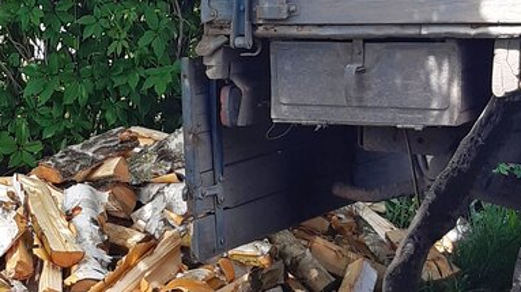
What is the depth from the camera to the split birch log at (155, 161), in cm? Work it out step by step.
Edges: (180, 129), (132, 185)
True size parallel to the image plane ≈ 32.5 cm
Size in the image = √((180 - 132)² + (185 - 129)²) = 74 px
Focal length ≈ 1200 px
Depth = focal length × true size / size in the image = 1200 × 32.5 / 74 = 527.0 cm
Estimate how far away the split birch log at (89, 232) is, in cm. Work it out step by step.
Edges: (82, 182), (91, 280)
True size parallel to the image plane ≈ 40.1 cm
Size in the image = √((91 - 82)² + (280 - 182)²) = 98 px
Depth = focal length × true size / size in the image = 1200 × 40.1 / 98 = 491.0 cm
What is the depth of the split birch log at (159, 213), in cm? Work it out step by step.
Edges: (157, 183), (157, 239)
True size parallel to the image plane ≈ 23.0 cm
Size in the image = 239 - 183 = 56 px
Depth = focal length × true size / size in the image = 1200 × 23.0 / 56 = 492.9 cm
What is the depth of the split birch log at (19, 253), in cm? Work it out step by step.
Edges: (24, 229), (26, 284)
True size parallel to the image plane ≈ 21.3 cm
Size in the image = √((26 - 24)² + (284 - 229)²) = 55 px
Depth = focal length × true size / size in the image = 1200 × 21.3 / 55 = 464.7 cm
